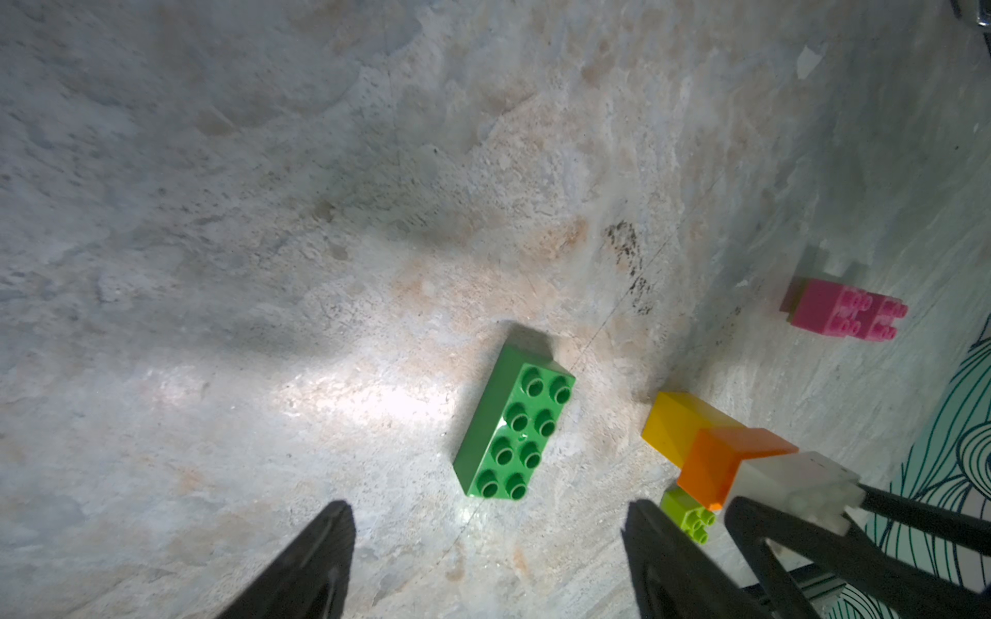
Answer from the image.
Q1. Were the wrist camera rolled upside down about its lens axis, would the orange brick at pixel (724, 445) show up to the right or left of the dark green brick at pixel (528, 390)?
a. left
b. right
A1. a. left

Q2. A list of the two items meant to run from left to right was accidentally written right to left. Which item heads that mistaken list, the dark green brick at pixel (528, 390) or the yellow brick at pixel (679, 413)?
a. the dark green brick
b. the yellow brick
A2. b. the yellow brick

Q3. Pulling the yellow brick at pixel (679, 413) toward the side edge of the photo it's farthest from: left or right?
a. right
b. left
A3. b. left

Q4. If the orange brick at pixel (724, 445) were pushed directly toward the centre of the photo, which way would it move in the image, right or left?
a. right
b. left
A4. b. left

